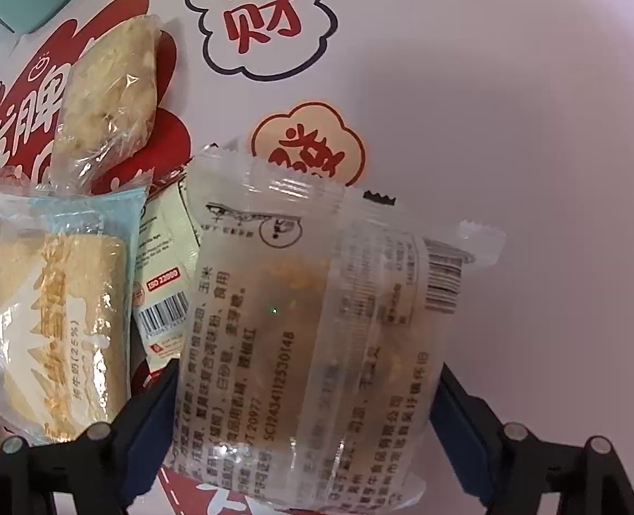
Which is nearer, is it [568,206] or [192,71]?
[568,206]

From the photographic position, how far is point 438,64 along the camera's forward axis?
0.13m

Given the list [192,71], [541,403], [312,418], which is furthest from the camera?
[192,71]

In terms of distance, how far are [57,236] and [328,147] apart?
4.83 inches

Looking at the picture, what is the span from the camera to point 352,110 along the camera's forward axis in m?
0.14

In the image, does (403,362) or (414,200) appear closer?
(403,362)

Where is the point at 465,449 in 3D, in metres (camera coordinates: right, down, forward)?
(0.040, 0.050, 0.072)

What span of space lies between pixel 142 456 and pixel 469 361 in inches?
4.54

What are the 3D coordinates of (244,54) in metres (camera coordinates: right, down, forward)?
(-0.037, -0.107, 0.149)

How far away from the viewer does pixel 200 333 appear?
0.260 feet

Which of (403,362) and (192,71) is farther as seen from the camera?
(192,71)

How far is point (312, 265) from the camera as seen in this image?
0.08 m

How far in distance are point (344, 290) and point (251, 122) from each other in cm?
10.0

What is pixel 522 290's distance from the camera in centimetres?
11.6

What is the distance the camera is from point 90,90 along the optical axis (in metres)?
0.13

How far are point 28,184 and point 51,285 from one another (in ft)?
0.38

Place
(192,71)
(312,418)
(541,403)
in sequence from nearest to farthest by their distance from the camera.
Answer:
(312,418), (541,403), (192,71)

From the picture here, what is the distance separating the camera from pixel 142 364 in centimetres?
12.8

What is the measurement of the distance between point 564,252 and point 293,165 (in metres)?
0.12

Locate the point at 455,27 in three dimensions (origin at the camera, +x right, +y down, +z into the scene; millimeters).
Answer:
(75, -124, 136)

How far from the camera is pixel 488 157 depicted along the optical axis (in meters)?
0.12

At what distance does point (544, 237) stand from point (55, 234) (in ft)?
0.69

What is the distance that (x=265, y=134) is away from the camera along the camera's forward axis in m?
0.14
